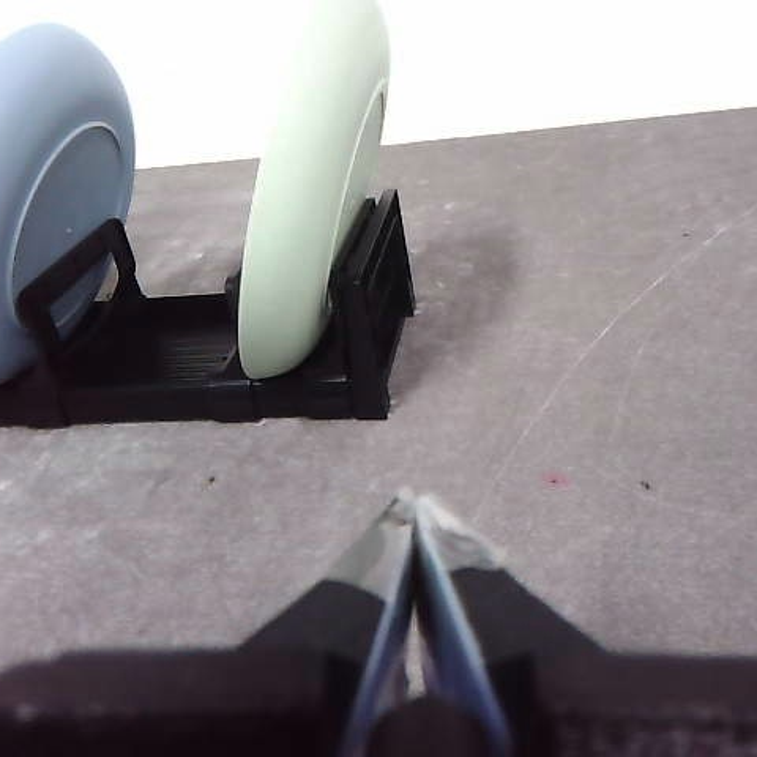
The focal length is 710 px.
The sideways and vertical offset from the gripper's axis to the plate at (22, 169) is 174 mm to the left and 43 mm up.
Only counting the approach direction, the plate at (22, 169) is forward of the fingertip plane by 214 mm.
